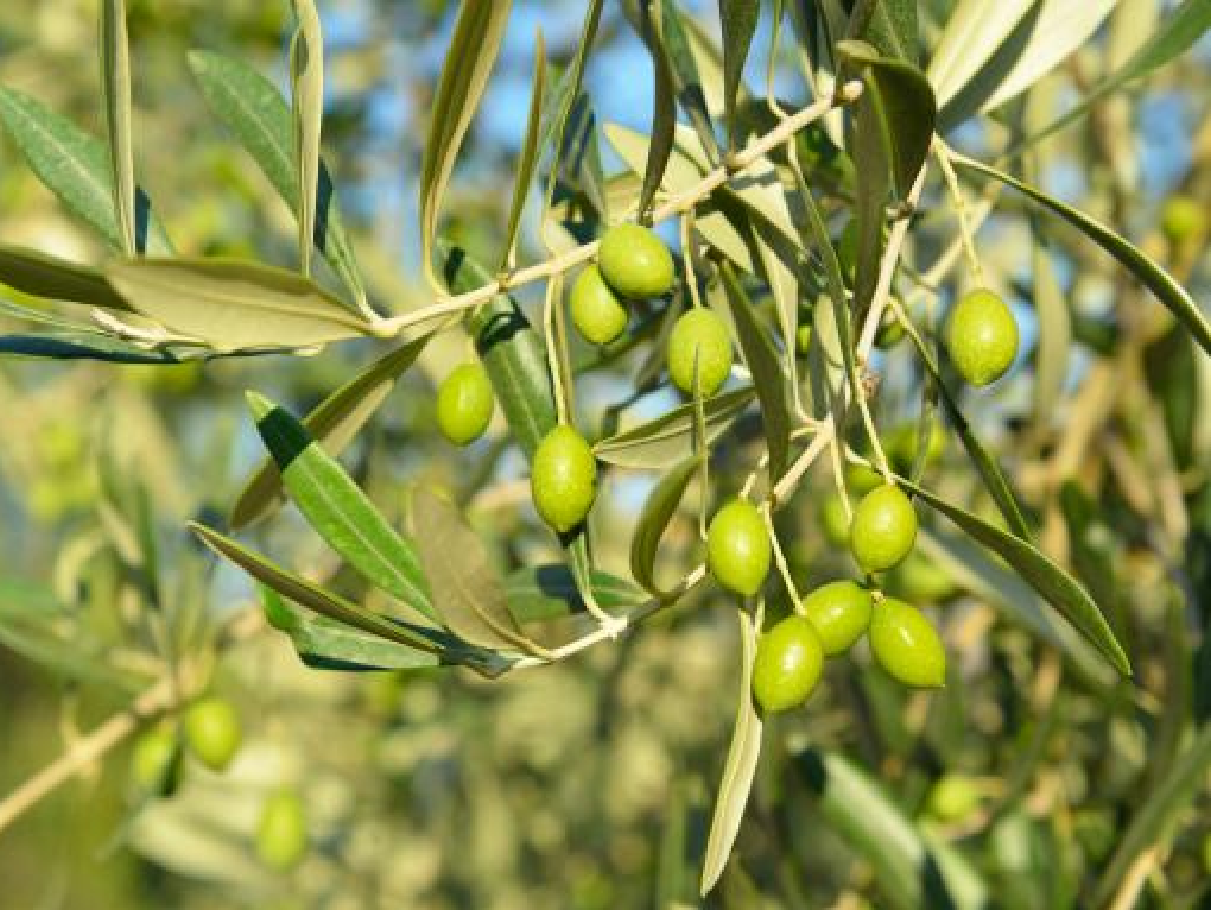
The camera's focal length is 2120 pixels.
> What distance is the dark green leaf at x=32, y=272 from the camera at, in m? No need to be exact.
0.39 metres from the camera.
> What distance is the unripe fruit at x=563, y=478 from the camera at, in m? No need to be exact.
0.42 metres from the camera.
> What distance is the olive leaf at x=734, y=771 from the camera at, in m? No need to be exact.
0.42 metres from the camera.
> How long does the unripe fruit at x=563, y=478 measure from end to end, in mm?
It's 21 millimetres long.
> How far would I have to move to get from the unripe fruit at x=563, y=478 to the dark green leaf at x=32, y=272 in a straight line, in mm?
111 millimetres
